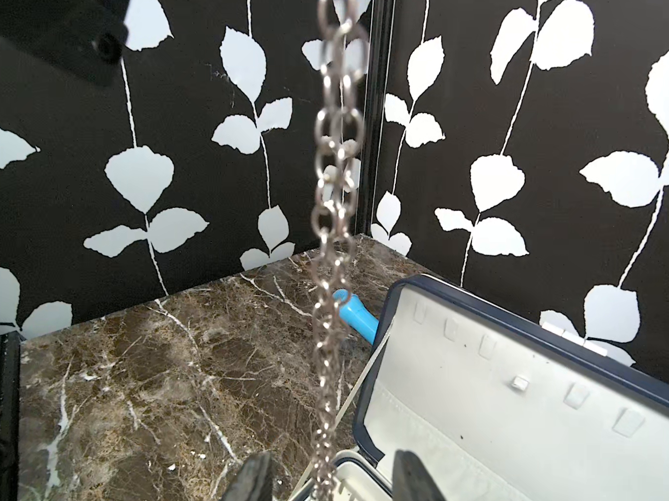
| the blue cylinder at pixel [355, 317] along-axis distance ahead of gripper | 380 mm. |
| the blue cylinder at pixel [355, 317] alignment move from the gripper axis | Right 41 mm and down 202 mm. |
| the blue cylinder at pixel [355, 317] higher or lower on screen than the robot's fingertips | Higher. |
